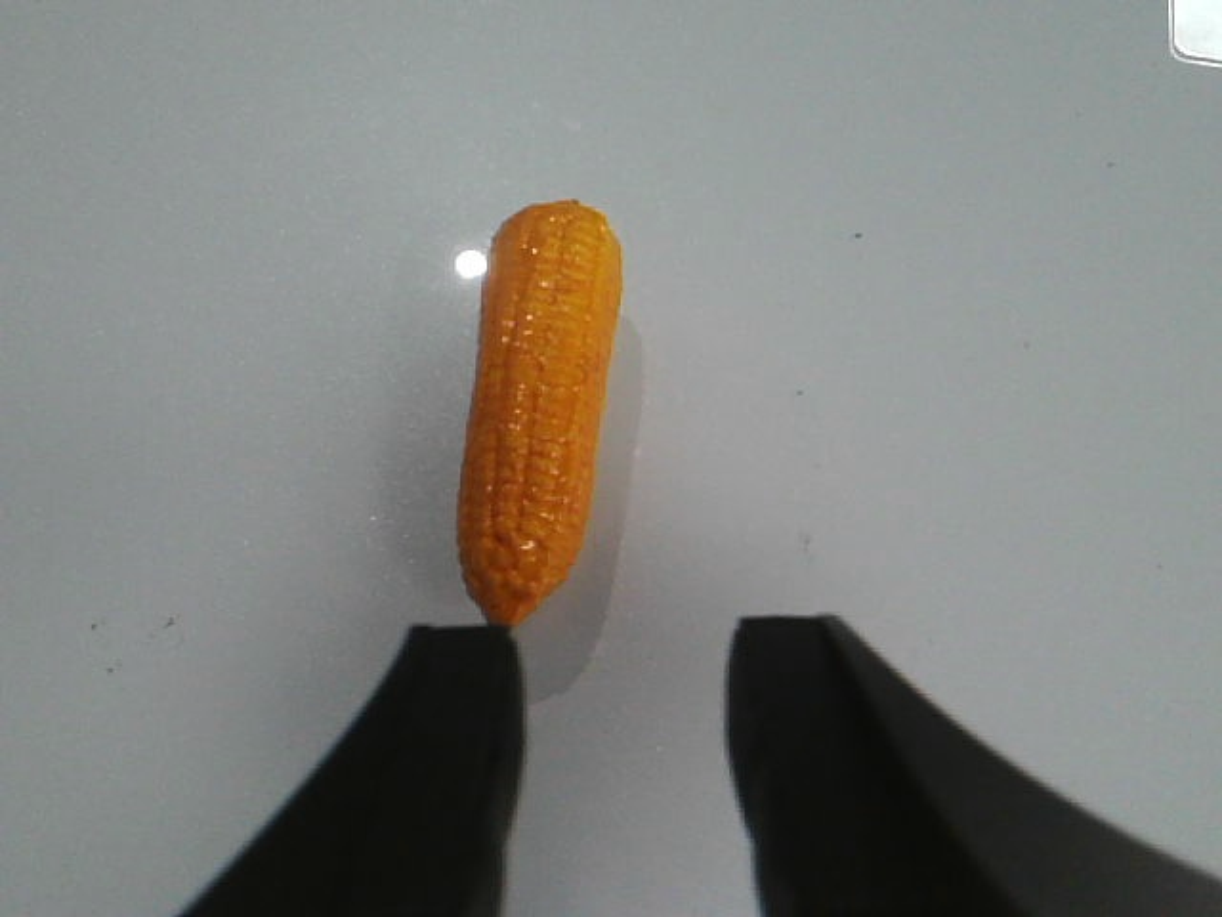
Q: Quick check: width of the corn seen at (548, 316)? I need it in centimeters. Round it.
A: Around 4 centimeters across.
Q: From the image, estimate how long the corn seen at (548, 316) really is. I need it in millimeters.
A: It's 131 millimeters long.
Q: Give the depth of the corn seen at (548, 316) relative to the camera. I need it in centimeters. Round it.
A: I'd estimate 28 centimeters.
